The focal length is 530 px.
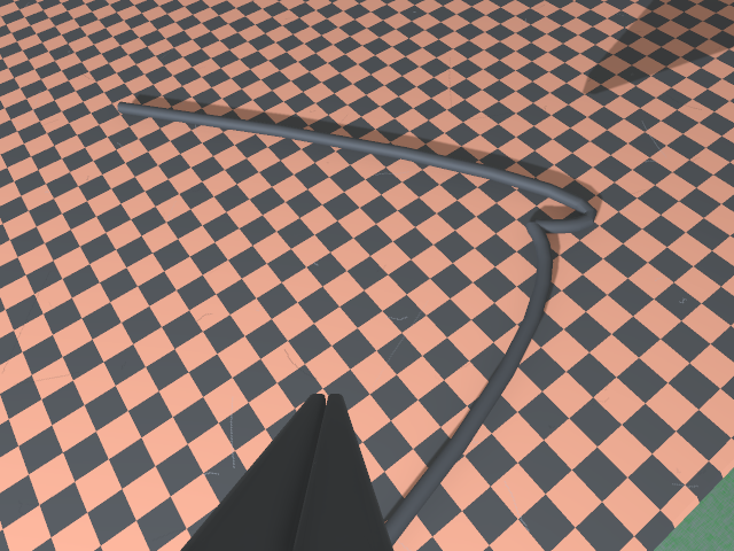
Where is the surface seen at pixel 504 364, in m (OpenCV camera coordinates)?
(0.054, 0.035, 0.209)

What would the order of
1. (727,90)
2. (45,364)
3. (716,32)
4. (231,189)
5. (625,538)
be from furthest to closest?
1. (716,32)
2. (727,90)
3. (231,189)
4. (45,364)
5. (625,538)

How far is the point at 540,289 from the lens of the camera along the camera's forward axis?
0.226m

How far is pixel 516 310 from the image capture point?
0.752ft

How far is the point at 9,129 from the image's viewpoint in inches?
12.41

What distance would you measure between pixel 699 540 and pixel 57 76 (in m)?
1.070

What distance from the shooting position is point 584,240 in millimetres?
247

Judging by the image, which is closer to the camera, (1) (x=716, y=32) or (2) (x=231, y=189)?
(2) (x=231, y=189)

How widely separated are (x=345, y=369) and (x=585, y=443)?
9.5cm

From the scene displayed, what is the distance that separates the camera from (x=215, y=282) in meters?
0.246

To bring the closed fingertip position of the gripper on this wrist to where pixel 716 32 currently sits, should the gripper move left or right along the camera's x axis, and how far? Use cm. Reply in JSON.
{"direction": "right", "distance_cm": 22.2}

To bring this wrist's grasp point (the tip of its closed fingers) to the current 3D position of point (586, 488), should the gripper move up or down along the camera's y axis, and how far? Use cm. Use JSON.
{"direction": "down", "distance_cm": 4.8}

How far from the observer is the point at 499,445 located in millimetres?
198

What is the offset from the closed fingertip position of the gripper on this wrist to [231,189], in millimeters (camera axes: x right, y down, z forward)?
(-62, -71, 168)

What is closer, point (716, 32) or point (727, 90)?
point (727, 90)

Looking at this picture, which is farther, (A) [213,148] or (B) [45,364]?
(A) [213,148]

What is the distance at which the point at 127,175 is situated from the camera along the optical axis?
0.288 m

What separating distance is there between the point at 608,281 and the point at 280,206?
0.519 ft

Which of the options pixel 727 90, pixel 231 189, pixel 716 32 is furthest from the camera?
pixel 716 32

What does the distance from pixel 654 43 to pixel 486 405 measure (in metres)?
0.261

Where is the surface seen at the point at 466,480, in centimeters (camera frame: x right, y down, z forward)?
(3.6, 7.4, 19.2)

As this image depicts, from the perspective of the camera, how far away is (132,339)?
23.2 cm

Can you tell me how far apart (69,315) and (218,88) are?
16.2 cm

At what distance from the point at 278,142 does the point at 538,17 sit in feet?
0.631

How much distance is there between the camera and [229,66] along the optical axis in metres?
0.337

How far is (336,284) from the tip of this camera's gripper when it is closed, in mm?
134

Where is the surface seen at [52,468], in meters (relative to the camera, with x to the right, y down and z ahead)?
(-0.120, 0.073, 0.203)
